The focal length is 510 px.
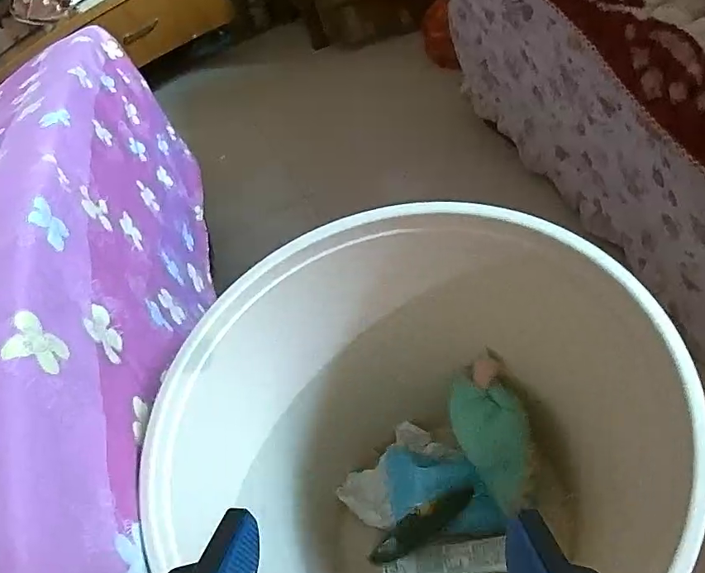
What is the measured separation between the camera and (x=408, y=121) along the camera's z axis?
1.001m

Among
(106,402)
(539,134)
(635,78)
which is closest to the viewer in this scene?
(106,402)

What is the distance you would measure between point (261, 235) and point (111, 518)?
0.733 meters

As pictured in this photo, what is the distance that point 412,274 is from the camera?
31.1 cm

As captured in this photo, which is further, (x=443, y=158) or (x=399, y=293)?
(x=443, y=158)

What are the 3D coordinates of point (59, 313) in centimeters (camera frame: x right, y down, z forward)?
(-14.9, 0.7, 23.0)

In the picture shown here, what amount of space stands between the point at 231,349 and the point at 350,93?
3.245 ft

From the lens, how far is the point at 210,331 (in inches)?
10.68

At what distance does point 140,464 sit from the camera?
22.7 centimetres

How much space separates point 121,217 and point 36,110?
15.7 cm

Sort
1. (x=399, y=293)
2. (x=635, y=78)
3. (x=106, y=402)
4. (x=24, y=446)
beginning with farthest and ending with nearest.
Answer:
(x=635, y=78) → (x=399, y=293) → (x=106, y=402) → (x=24, y=446)

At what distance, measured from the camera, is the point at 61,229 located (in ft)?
0.909

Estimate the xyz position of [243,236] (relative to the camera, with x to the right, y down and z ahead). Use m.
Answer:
(-0.193, -0.092, 0.898)

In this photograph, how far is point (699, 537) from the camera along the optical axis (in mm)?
141

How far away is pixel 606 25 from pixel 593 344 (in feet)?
1.118

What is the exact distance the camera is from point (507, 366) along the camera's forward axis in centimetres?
35.4

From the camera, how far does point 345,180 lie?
927 mm

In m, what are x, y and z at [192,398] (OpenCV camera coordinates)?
(-0.086, 0.058, 0.259)

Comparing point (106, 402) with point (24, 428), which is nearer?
point (24, 428)

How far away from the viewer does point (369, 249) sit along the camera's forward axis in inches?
11.58

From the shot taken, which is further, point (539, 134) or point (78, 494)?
point (539, 134)

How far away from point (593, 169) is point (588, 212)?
97mm

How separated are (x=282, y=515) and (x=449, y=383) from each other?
16.5cm
